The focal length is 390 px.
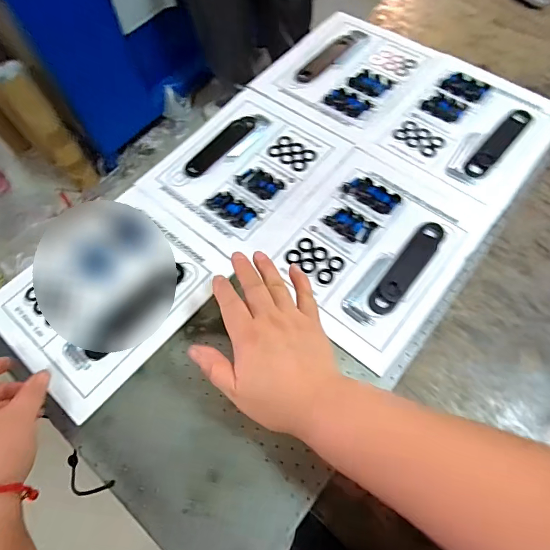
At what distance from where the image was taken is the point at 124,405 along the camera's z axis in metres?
0.387

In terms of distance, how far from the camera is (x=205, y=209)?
48.1 centimetres

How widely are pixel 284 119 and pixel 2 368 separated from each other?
1.454 ft

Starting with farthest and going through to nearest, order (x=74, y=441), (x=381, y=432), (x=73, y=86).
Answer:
(x=73, y=86), (x=74, y=441), (x=381, y=432)

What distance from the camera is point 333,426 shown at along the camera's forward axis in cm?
26.9

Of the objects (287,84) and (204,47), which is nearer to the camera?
(287,84)

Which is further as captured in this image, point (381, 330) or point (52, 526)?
point (52, 526)

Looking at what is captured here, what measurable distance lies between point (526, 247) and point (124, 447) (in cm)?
47.8

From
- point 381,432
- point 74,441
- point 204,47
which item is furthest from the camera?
point 204,47

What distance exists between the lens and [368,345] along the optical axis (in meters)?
0.401

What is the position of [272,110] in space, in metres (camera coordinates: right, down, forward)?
(-0.003, -0.230, 0.547)

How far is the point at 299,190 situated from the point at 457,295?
218mm

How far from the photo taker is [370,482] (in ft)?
0.844

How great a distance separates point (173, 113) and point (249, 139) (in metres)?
1.151

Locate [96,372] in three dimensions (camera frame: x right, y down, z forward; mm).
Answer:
(-184, 100, 402)

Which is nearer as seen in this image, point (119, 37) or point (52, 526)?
point (52, 526)

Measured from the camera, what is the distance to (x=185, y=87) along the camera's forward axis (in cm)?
146.1

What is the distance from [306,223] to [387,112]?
209 mm

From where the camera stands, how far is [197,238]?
0.465m

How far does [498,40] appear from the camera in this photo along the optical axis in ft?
1.987

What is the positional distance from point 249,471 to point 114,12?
1334 millimetres

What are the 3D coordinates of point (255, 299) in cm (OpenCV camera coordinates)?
(-1.7, 2.1, 33.5)

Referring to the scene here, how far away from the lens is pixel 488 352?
39.8cm
